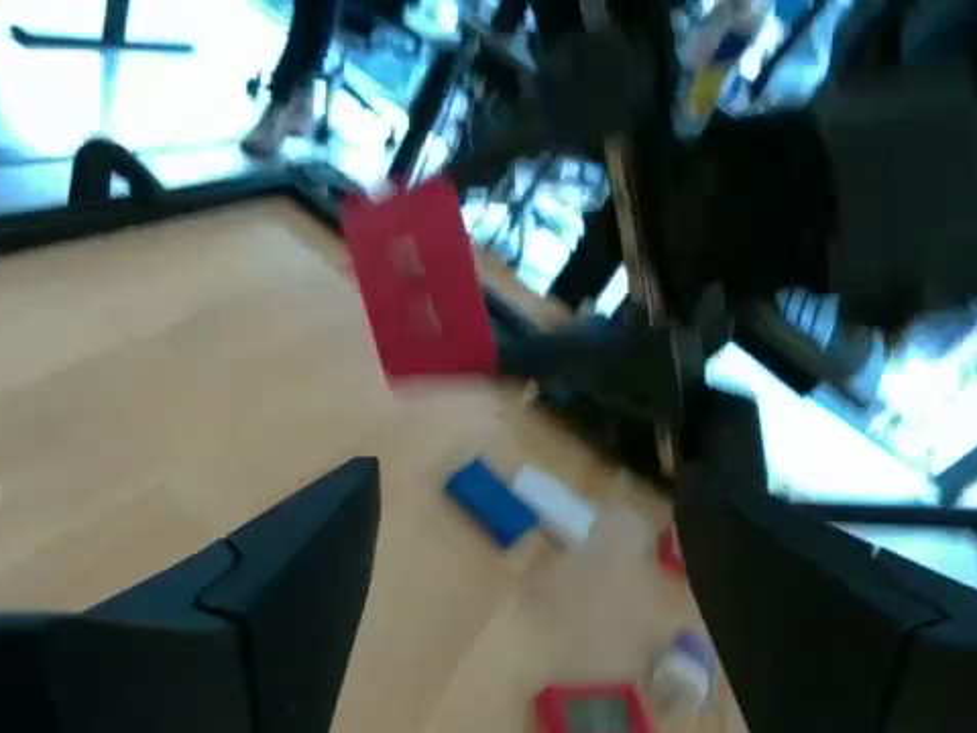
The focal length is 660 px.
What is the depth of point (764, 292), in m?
0.197
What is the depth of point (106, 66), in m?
2.490
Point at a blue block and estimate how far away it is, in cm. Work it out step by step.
Position in the image: (501, 512)
Opposite edges: (459, 471), (523, 534)
Span in pixels = sqrt((523 - 459)^2 + (534 - 471)^2) = 90 px
True span: about 6.0 cm
Distance = focal length * true span / span in pixels = 660 * 6.0 / 90 = 44.0 cm
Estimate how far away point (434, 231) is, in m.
0.159
